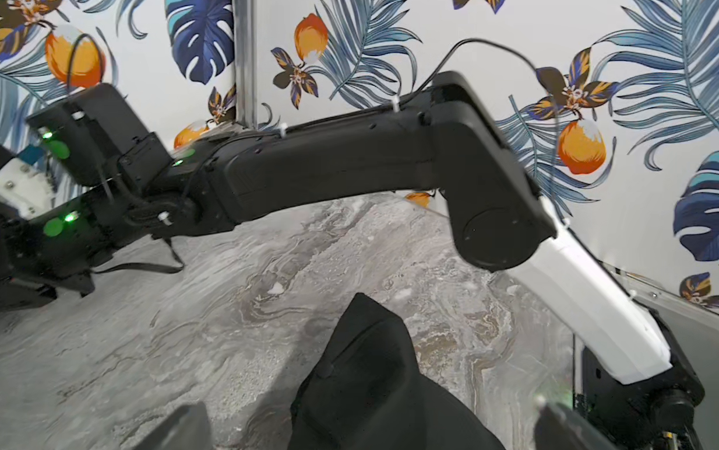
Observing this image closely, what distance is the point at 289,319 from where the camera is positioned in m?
0.512

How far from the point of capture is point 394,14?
647 millimetres

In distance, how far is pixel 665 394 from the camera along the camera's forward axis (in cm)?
36.6

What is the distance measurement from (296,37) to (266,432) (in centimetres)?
64.0

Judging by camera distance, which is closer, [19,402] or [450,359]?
[19,402]

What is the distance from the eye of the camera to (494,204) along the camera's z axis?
0.910ft

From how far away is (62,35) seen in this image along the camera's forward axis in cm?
52.0

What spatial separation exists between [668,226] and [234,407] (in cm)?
68.2

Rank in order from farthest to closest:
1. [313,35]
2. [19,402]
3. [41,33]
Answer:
1. [313,35]
2. [41,33]
3. [19,402]

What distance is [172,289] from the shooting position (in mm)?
518

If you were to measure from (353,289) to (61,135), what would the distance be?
0.370 meters

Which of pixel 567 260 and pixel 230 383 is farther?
pixel 230 383

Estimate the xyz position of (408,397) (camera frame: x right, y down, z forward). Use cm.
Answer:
(4.2, 13.6, 34.0)

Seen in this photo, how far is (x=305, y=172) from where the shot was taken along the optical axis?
31.1 centimetres

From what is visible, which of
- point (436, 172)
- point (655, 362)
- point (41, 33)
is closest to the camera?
point (436, 172)

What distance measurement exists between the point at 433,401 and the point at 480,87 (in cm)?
46.5

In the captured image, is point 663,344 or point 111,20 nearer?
point 663,344

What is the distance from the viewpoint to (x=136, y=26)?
1.989ft

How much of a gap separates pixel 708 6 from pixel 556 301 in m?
0.443

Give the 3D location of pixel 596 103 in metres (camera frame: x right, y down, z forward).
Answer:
(0.362, -0.175, 0.574)

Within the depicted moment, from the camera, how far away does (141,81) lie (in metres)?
0.655

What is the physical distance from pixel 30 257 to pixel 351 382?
11.63 inches

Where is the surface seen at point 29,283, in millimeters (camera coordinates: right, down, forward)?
(-289, 48, 360)
